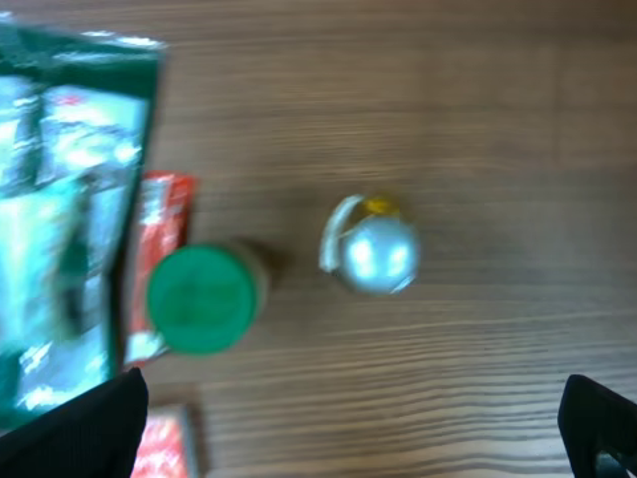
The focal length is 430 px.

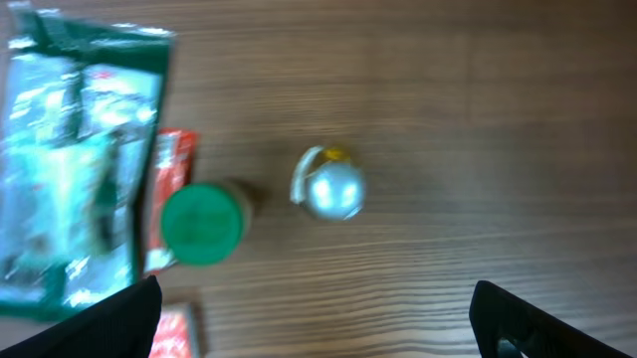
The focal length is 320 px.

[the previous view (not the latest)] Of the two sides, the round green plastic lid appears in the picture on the left.
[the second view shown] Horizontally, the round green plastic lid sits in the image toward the left.
